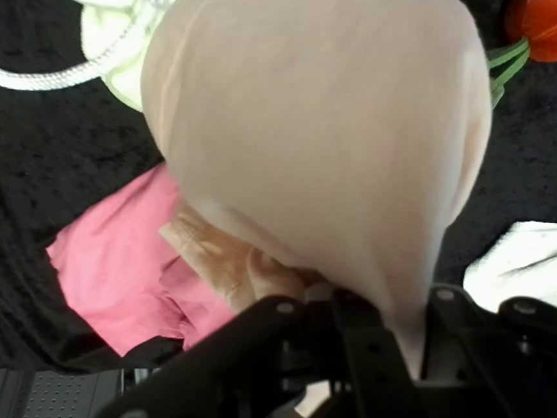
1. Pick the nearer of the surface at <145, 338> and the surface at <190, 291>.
surface at <190, 291>
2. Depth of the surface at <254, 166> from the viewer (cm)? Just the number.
13.9
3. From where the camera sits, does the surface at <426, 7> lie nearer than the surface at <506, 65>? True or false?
True
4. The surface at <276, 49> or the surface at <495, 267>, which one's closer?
surface at <276, 49>
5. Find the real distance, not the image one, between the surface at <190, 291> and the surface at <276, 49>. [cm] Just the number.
35.8
